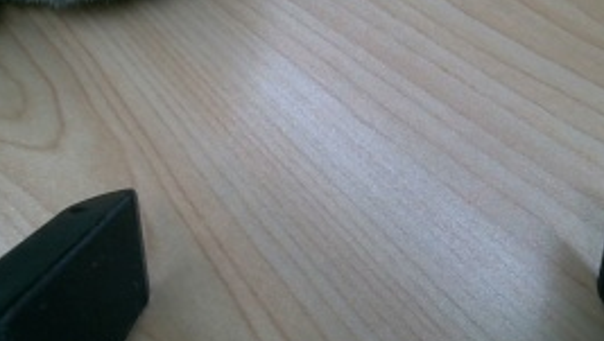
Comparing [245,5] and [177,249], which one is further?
[245,5]

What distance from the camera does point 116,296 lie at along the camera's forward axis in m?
0.077

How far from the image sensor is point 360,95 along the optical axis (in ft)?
0.395

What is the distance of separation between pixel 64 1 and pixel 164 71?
3.6 centimetres

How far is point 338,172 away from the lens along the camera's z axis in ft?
0.365

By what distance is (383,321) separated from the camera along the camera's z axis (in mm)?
96

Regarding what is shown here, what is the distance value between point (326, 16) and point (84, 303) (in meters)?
0.095

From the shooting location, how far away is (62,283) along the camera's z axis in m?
0.064

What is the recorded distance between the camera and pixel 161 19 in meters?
0.134

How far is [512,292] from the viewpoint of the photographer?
9.7 cm

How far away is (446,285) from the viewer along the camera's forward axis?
0.324 feet

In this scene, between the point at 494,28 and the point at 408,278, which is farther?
the point at 494,28

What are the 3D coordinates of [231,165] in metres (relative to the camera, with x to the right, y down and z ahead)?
(-0.016, -0.001, 0.113)

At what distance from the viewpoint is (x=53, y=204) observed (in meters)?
0.110

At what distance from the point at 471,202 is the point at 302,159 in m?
0.039

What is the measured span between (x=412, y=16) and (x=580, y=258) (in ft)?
0.242

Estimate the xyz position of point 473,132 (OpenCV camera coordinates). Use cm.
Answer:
(4.1, -0.9, 11.5)

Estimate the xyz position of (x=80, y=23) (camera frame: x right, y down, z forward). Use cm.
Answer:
(-5.9, -3.9, 13.4)

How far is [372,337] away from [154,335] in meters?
0.042

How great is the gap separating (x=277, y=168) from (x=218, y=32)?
0.144 feet
